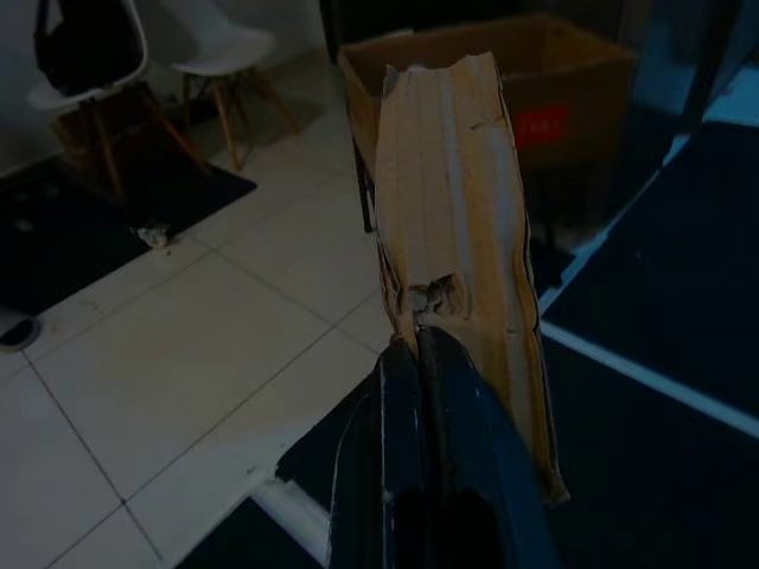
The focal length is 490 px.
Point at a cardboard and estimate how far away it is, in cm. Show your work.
Pixel: (452, 219)
Edge pixels: (383, 297), (531, 275)
Size in pixels = √((531 - 383)² + (297 - 275)²) = 150 px
True size ≈ 4.0 cm
Depth = focal length · true size / size in pixels = 490 · 4.0 / 150 = 13.1 cm
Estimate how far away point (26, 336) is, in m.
1.26
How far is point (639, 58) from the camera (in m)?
0.98
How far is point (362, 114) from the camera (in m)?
0.80
